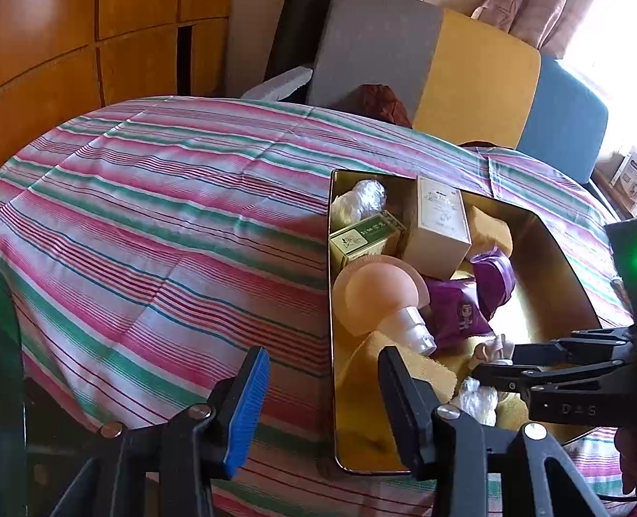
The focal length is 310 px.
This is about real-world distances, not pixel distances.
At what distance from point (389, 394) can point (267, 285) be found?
0.576ft

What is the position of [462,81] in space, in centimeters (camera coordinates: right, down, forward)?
(47.2, -59.3, 80.6)

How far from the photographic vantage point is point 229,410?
7.7 centimetres

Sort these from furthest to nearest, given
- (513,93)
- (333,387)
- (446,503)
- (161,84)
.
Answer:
(161,84) → (513,93) → (333,387) → (446,503)

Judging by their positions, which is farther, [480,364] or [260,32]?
[260,32]

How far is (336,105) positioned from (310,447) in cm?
103.8

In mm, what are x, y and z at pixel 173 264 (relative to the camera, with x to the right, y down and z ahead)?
(-131, 5, 253)

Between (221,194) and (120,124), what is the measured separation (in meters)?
0.351

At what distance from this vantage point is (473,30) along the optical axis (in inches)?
27.86

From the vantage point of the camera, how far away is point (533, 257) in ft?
1.051

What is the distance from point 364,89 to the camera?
0.901 metres

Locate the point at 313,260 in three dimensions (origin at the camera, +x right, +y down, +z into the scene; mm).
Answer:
(-4, 2, 283)

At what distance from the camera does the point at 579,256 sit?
0.391 m

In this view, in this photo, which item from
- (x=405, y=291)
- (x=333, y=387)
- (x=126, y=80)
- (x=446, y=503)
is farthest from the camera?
(x=126, y=80)

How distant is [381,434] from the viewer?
0.509 ft

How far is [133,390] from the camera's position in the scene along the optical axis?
0.556 ft

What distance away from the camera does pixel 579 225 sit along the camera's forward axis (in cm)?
44.5

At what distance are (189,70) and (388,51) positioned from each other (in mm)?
721

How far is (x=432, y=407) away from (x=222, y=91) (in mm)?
1527

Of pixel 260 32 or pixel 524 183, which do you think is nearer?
pixel 524 183

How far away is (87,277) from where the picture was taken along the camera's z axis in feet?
0.744

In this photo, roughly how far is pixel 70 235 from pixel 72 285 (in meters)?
0.081

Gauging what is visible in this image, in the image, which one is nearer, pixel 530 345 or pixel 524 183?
pixel 530 345
